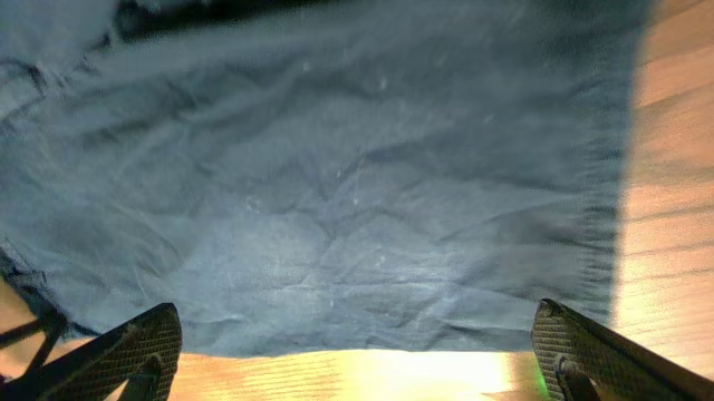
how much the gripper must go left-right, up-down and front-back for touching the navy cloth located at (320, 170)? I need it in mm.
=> left 19, then up 2, then forward 116
